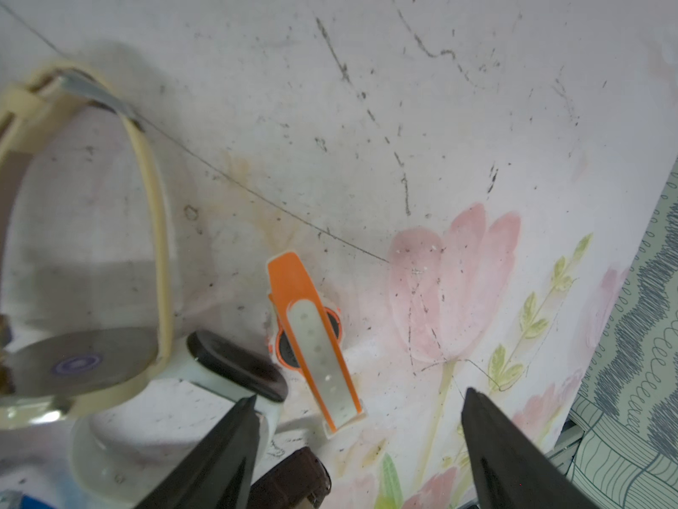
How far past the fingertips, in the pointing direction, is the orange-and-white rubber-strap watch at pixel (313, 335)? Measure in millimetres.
8 mm.

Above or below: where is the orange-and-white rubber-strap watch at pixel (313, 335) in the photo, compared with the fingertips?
Above.

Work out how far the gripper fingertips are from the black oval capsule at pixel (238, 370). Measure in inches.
1.8 in.

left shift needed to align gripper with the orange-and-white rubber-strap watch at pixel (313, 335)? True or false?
True.

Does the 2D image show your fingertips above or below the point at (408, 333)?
Below.

